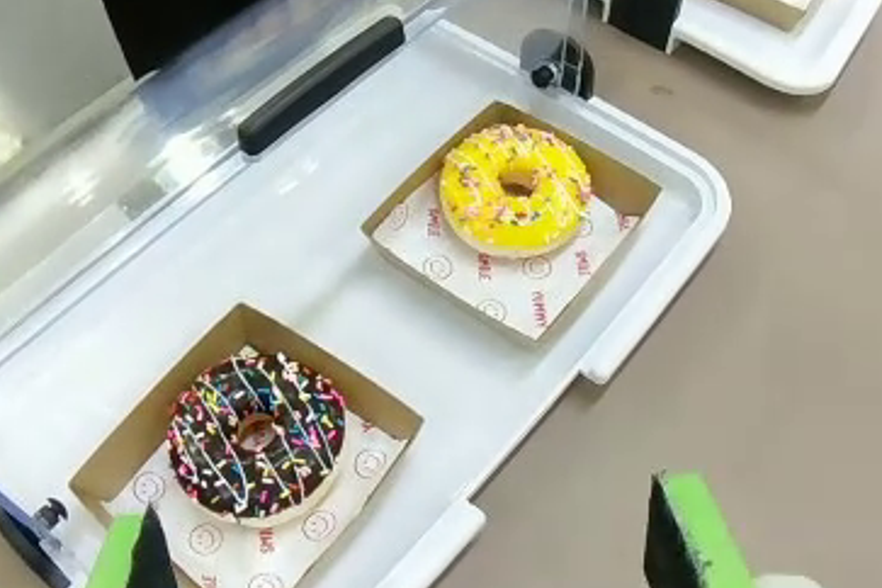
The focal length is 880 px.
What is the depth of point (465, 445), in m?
0.464
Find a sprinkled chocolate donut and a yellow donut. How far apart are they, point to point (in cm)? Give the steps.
Sprinkled chocolate donut: at (256, 438), depth: about 43.6 cm
Yellow donut: at (513, 183), depth: about 55.2 cm
Difference across the image: about 20.2 cm
Depth difference = 55.2 - 43.6 = 11.6 cm
Straight-line distance = sqrt(difference across the image^2 + depth difference^2) = sqrt(20.2^2 + 11.6^2) = 23.3 cm
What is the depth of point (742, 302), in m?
0.516
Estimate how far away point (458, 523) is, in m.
0.423
